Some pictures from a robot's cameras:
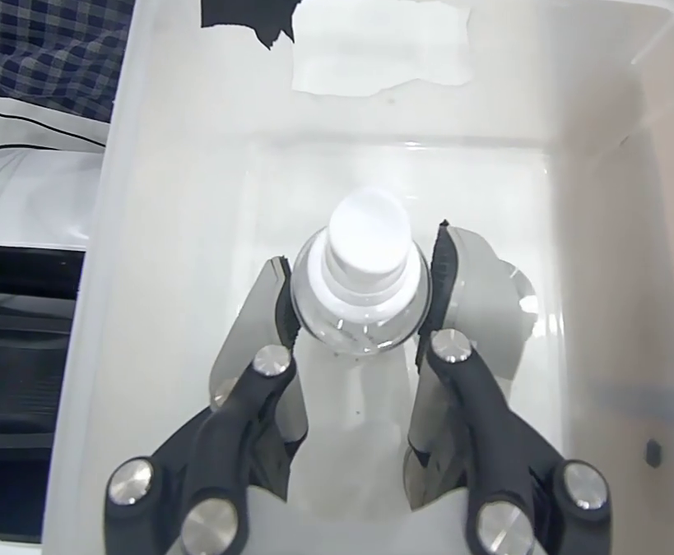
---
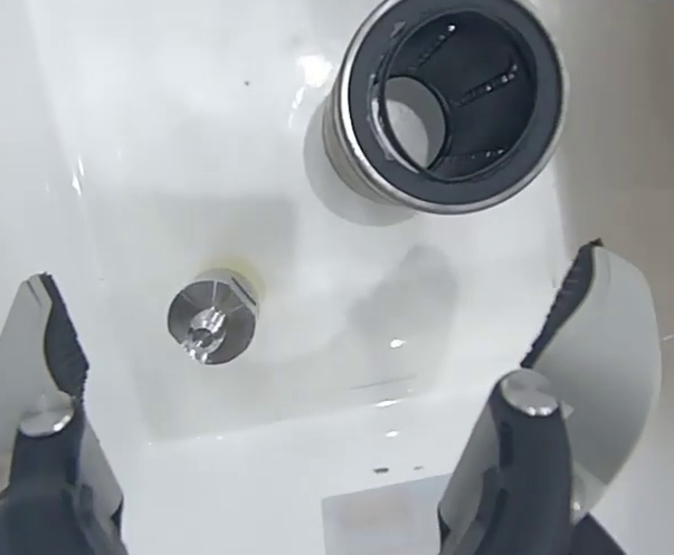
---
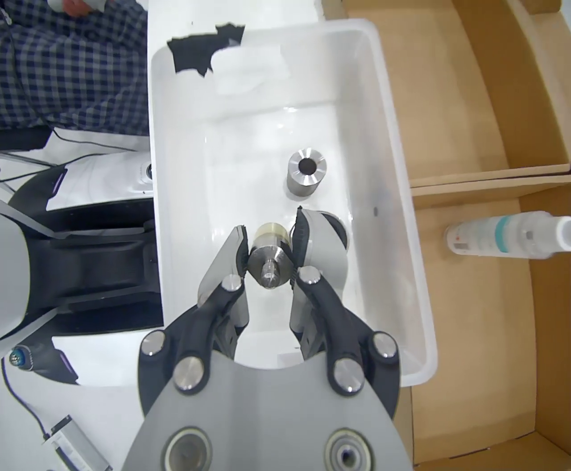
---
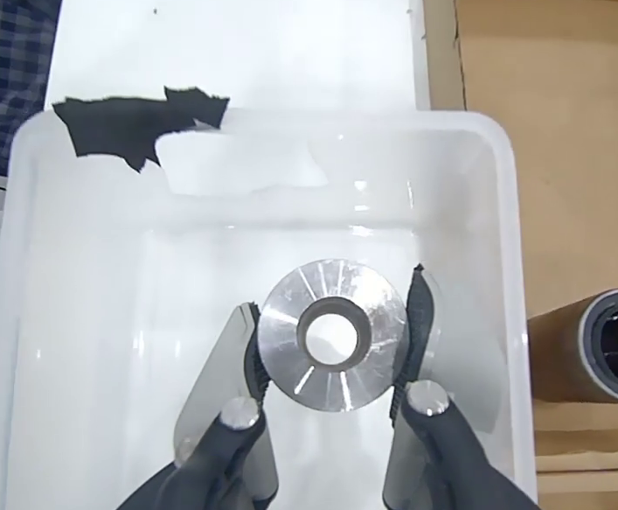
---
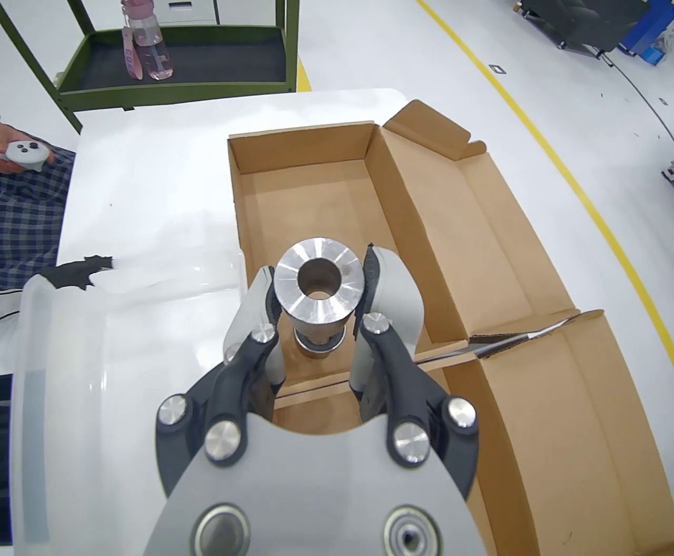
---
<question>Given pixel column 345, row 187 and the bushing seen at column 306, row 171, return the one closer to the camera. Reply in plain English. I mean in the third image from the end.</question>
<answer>The bushing seen at column 306, row 171 is closer.</answer>
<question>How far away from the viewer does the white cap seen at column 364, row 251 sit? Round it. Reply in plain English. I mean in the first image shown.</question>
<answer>The camera is 0.09 metres from the white cap seen at column 364, row 251.</answer>
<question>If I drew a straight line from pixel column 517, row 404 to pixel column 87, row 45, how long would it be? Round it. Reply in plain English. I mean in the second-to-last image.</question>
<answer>It's about 0.34 metres.</answer>
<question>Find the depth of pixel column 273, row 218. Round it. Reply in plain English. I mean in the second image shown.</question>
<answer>Roughly 0.19 metres.</answer>
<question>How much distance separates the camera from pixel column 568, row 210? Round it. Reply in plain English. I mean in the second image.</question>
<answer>Approximately 0.19 metres.</answer>
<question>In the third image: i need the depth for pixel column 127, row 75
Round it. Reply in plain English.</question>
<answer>That's 0.43 metres.</answer>
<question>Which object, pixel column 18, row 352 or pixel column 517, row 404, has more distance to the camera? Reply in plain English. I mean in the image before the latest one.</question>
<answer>Pixel column 18, row 352 is the more distant one.</answer>
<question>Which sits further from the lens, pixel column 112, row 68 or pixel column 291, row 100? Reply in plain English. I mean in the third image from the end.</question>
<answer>The more distant is pixel column 112, row 68.</answer>
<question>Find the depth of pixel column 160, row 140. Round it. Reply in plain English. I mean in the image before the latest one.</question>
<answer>Maybe 0.18 metres.</answer>
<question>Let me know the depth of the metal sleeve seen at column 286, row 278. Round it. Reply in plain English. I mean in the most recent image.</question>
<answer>The metal sleeve seen at column 286, row 278 sits about 0.11 metres away.</answer>
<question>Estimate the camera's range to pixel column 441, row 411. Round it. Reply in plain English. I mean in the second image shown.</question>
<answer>Approximately 0.21 metres.</answer>
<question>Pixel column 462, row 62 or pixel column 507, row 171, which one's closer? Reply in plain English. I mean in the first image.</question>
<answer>Pixel column 462, row 62.</answer>
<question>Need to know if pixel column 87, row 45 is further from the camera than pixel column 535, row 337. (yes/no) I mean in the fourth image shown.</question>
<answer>yes</answer>
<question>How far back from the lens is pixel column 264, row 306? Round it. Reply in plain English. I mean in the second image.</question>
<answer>About 0.19 metres.</answer>
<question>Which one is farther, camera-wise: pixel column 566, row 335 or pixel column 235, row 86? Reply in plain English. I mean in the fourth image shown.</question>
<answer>Pixel column 235, row 86, it's more distant.</answer>
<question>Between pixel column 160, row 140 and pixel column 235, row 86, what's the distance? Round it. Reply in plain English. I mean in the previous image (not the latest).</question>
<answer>The distance is about 0.13 metres.</answer>
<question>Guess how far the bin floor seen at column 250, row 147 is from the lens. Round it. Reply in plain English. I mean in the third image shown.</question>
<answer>Approximately 0.27 metres.</answer>
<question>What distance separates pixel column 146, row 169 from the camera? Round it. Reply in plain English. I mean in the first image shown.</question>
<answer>Approximately 0.14 metres.</answer>
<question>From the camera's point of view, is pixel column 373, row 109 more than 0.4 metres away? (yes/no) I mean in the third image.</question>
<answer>no</answer>
